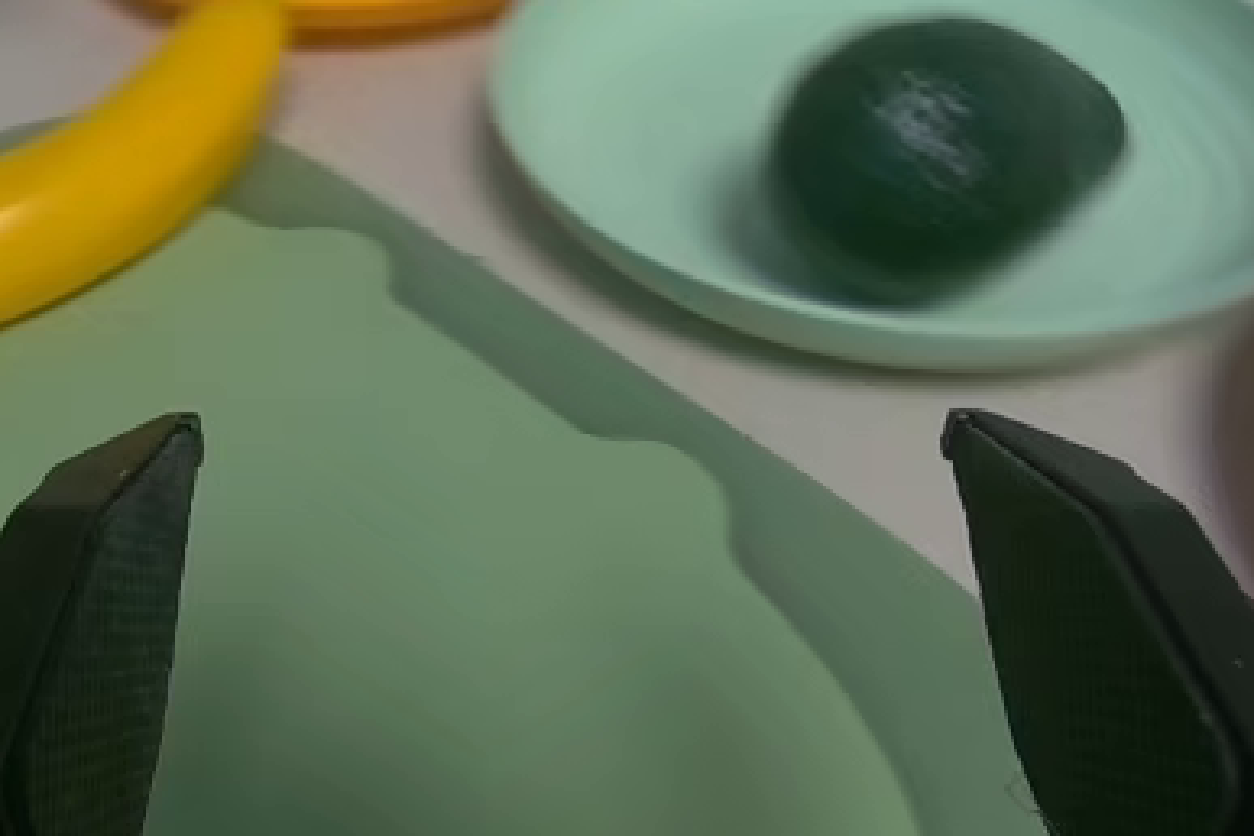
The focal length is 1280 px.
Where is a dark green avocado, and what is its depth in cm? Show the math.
Location: (934, 140)
Endpoints: (802, 240), (1056, 54)
Apparent size = √((1056 − 802)² + (240 − 54)²) = 315 px
Real size ≈ 5.9 cm
Distance = focal length × real size ÷ apparent size = 1280 × 5.9 ÷ 315 = 24.0 cm
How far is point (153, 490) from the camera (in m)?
0.11
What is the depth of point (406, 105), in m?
0.33
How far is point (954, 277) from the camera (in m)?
0.25
